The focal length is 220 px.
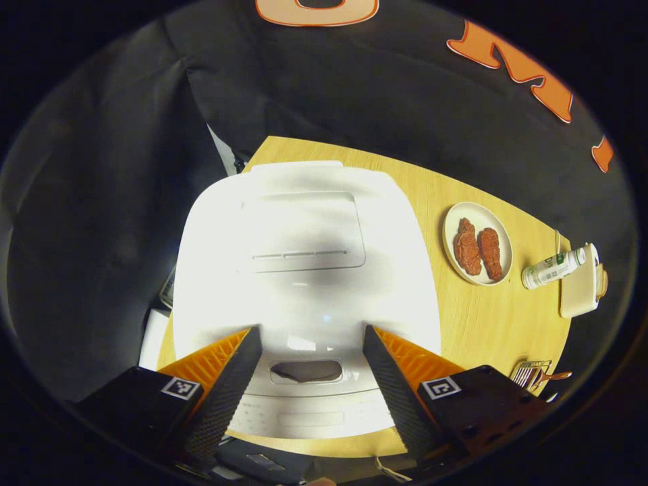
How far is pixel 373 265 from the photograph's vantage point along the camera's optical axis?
173 millimetres

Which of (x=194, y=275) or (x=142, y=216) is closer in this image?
(x=194, y=275)

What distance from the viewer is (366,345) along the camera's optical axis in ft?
0.471

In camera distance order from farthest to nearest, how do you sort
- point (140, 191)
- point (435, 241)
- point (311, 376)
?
point (140, 191) > point (435, 241) > point (311, 376)

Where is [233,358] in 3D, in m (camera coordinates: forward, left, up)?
(0.101, 0.051, -0.076)

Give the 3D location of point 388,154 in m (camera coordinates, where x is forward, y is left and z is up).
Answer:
(0.544, -0.185, 0.283)

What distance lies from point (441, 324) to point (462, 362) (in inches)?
4.32

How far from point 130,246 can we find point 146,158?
12.49 inches

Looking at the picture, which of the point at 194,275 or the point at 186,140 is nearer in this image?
the point at 194,275

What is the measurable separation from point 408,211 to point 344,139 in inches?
18.60

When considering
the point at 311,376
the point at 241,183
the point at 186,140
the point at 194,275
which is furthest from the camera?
the point at 186,140

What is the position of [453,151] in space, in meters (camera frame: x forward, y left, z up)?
(0.433, -0.337, 0.264)

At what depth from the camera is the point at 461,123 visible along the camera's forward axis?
347 millimetres

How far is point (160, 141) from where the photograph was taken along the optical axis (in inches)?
17.41

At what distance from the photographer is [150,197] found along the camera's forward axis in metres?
0.513

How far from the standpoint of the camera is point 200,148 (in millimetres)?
658

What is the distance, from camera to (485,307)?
32.5 centimetres

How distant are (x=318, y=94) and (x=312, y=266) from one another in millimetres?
536

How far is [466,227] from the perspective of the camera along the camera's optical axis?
380 mm

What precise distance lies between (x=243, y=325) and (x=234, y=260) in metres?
0.061

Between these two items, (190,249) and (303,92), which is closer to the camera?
(190,249)

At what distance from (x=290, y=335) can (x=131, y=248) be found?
682 millimetres

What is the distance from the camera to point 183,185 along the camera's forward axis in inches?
26.12
